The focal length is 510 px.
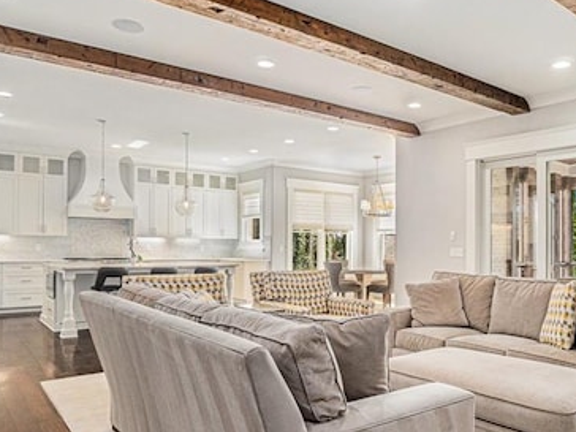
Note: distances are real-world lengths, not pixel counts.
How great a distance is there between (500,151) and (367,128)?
68.0 inches

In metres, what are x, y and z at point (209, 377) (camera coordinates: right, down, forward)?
(-0.24, 0.51, 1.65)

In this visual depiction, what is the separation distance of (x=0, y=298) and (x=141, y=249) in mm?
2415

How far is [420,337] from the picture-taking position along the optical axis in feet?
12.3

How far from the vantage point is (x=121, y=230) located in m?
10.0

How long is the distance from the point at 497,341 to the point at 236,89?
343 centimetres

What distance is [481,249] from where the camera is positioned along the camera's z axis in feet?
18.9

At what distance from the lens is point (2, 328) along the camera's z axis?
7353 mm

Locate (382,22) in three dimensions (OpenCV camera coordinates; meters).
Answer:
(0.68, -1.37, 3.67)

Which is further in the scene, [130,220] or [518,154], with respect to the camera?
[130,220]

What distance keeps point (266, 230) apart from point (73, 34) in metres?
6.24

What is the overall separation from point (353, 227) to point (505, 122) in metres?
5.63

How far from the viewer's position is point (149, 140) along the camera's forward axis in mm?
8466

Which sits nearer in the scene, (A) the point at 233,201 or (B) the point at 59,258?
(B) the point at 59,258

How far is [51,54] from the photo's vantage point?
4.38 metres

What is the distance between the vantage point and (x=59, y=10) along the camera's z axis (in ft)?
12.7

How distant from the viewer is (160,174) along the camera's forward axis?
34.1ft

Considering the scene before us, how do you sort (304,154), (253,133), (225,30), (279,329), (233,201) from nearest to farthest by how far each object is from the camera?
(279,329) < (225,30) < (253,133) < (304,154) < (233,201)

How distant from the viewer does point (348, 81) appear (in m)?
5.07

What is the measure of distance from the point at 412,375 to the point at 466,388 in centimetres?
34

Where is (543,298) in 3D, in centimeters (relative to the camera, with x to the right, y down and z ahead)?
(180, 58, 338)

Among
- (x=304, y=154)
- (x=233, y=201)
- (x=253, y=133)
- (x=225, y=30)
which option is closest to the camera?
(x=225, y=30)

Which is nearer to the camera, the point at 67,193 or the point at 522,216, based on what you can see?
the point at 522,216
